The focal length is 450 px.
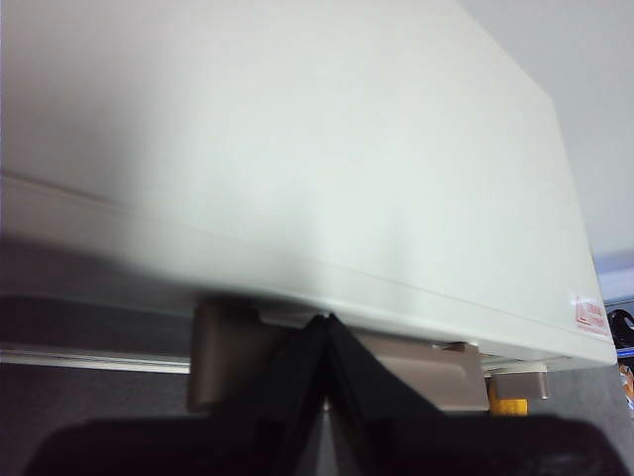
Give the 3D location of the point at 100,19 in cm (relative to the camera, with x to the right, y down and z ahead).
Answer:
(-5.3, -5.2, 10.7)

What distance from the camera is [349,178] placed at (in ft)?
0.50

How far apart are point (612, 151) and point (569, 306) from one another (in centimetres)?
61.8

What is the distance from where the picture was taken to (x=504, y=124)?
0.26 meters

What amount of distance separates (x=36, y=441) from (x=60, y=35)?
0.23 m

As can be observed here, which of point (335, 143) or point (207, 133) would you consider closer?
point (207, 133)

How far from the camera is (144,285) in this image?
108 mm

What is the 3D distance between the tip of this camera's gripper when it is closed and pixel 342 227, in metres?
0.04

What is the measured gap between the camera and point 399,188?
0.561 feet

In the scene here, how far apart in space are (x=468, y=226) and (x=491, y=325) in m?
0.04

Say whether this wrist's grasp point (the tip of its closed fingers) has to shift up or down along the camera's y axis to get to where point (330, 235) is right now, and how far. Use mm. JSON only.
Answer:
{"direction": "up", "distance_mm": 31}

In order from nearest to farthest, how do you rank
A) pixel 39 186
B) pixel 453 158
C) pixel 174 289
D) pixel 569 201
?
pixel 39 186 < pixel 174 289 < pixel 453 158 < pixel 569 201

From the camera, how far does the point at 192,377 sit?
4.35 inches

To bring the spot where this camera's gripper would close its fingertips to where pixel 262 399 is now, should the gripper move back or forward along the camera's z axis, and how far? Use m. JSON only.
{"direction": "back", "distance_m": 0.039}

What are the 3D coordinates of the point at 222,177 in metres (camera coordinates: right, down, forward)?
(-0.027, -0.016, 0.117)

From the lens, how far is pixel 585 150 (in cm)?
73.5

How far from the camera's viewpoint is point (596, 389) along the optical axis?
781mm

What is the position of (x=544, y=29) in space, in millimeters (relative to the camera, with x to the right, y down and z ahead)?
(255, -242, 523)

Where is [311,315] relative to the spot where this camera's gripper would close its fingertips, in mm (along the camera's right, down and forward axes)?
(-5, -6, 13)

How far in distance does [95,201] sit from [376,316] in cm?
8.8

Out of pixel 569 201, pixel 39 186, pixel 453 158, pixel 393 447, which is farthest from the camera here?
pixel 569 201

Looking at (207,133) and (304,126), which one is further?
(304,126)

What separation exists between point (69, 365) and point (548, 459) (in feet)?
0.91

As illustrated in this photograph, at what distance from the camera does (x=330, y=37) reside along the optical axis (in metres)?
0.17

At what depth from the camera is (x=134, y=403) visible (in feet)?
0.92

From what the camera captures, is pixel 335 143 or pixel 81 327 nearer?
pixel 335 143

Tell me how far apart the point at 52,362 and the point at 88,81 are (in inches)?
8.16
